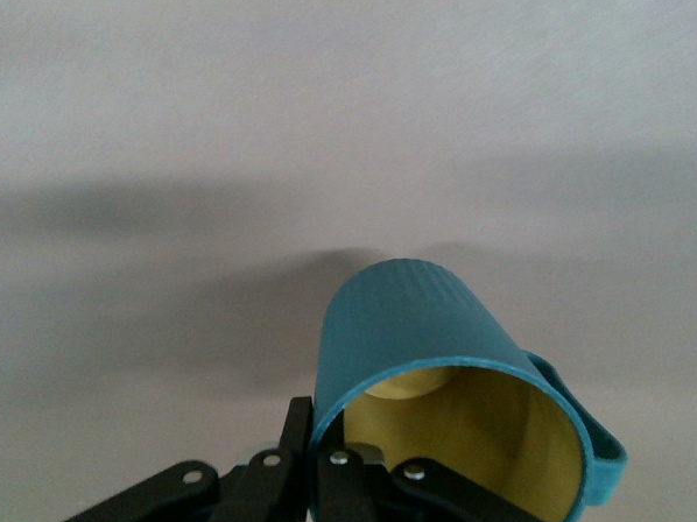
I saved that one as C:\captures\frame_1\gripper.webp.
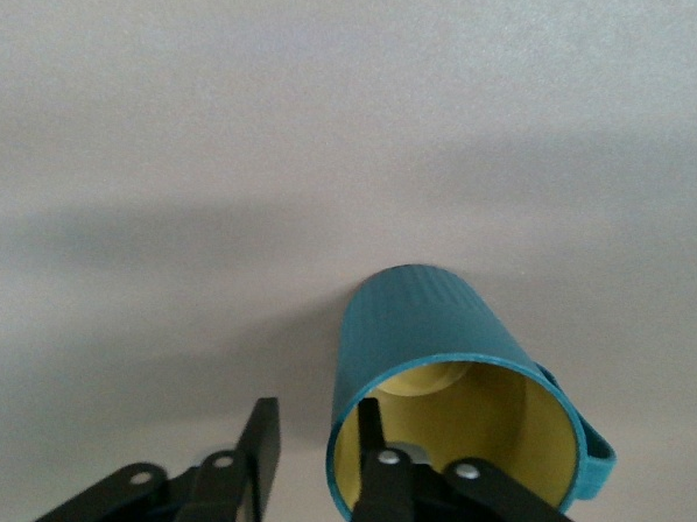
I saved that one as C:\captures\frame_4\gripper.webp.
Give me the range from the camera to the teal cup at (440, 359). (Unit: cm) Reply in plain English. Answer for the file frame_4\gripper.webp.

Looking through the camera, the teal cup at (440, 359) is about 13.5 centimetres away.

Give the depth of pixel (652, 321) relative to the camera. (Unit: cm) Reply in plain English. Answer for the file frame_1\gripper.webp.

The scene depth at pixel (652, 321) is 28.0 centimetres.

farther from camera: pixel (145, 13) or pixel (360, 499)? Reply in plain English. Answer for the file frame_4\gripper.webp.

In terms of distance to the camera, between pixel (145, 13) and pixel (360, 499) the larger belongs to pixel (145, 13).

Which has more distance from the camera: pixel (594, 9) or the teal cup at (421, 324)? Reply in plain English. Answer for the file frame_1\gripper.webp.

Seen from the camera, of the teal cup at (421, 324) and pixel (594, 9) the further one is pixel (594, 9).

